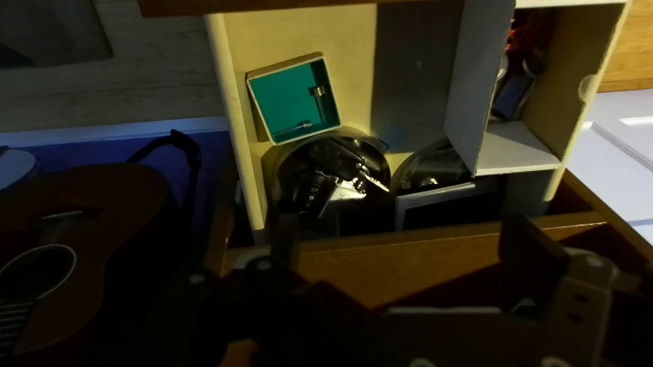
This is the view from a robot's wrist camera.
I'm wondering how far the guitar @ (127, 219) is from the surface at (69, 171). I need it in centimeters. approx. 24.2 cm
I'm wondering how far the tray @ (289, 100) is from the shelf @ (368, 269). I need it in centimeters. approx. 17.3 cm
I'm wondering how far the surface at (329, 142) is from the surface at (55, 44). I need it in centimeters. approx. 122.2 cm
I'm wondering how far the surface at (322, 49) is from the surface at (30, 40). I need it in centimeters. approx. 126.0 cm
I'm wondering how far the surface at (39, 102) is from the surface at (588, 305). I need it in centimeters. approx. 160.8 cm
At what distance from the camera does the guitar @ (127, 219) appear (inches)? approx. 27.9 in
